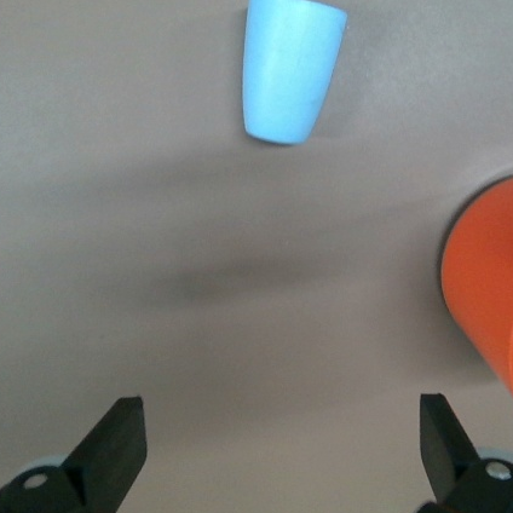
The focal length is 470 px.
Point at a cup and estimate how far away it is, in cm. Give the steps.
Position in the image: (290, 67)
Edges: (243, 61), (330, 79)
Span in pixels = sqrt((330 - 243)^2 + (79 - 61)^2) = 89 px
Physical span ≈ 6.9 cm
Depth = focal length * physical span / span in pixels = 470 * 6.9 / 89 = 36.4 cm
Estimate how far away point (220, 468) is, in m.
0.518
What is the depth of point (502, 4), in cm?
39.9
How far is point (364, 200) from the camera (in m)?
0.442
